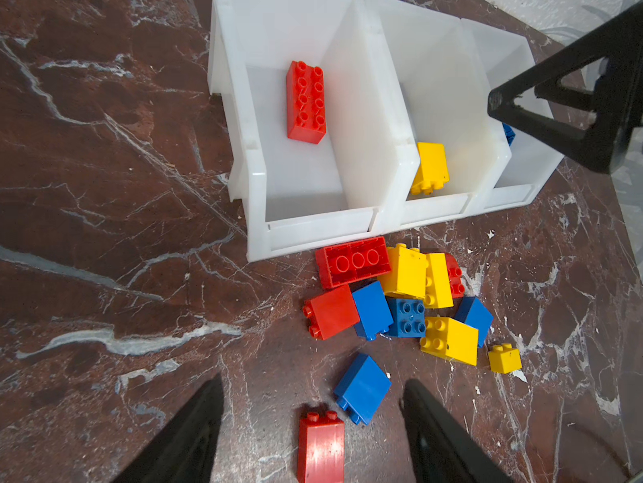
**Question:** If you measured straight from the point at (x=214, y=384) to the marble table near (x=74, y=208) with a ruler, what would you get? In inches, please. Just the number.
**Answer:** 6.7

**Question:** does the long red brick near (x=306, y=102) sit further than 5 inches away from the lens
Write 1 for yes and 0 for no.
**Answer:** 1

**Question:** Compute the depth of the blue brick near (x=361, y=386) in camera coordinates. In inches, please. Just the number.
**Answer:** 8.8

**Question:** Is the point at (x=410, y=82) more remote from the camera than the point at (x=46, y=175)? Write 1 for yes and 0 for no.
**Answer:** 1

